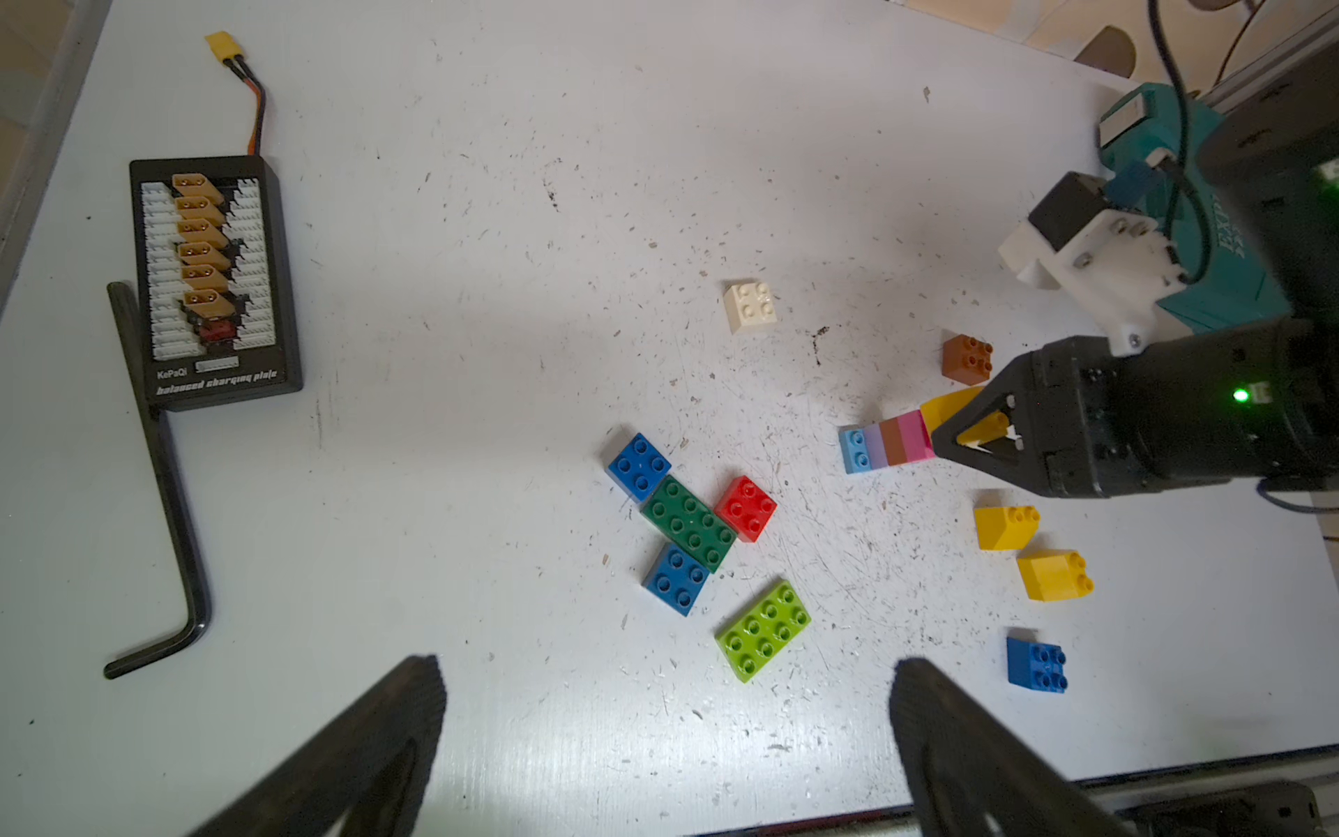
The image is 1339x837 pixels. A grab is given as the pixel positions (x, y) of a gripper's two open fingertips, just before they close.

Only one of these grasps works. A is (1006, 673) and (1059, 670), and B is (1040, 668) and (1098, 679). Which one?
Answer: A

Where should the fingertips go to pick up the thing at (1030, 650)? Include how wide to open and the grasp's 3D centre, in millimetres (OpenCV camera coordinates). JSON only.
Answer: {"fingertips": [[995, 651], [1067, 674]], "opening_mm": 69, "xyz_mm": [285, 179, 363]}

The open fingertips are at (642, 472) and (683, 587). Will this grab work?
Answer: No

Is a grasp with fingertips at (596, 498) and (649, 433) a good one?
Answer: No

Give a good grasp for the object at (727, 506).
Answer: [[623, 580], [697, 476]]

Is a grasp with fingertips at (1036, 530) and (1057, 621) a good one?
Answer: Yes

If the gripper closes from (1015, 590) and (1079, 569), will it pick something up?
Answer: Yes

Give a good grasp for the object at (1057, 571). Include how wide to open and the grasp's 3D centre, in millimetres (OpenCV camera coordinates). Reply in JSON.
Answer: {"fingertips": [[1035, 538], [1057, 612]], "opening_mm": 55, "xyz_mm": [312, 120, 382]}

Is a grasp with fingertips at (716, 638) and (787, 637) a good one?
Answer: No

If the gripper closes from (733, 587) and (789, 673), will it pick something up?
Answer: Yes

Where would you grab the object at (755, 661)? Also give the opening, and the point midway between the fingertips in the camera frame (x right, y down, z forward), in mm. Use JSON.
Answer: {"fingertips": [[740, 593], [785, 664]], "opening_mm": 54, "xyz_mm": [66, 136, 321]}

